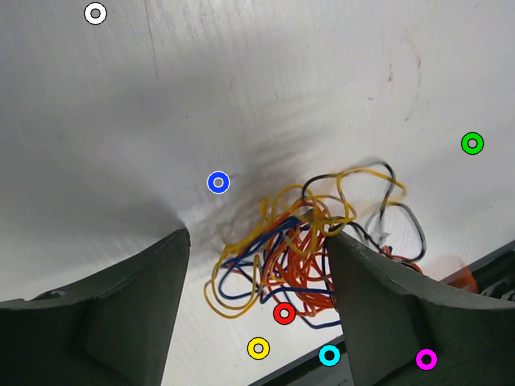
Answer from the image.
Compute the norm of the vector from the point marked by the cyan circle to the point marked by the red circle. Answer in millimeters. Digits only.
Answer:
117
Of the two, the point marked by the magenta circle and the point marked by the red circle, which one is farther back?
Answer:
point marked by the red circle
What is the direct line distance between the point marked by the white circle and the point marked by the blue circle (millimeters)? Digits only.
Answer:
75
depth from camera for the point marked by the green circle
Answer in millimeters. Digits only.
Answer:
199
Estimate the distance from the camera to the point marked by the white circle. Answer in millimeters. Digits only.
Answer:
91
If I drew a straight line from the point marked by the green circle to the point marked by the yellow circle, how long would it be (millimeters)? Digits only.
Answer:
209
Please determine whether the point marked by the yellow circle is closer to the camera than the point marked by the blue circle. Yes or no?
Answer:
no
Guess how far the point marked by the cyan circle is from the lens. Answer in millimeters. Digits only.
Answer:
308
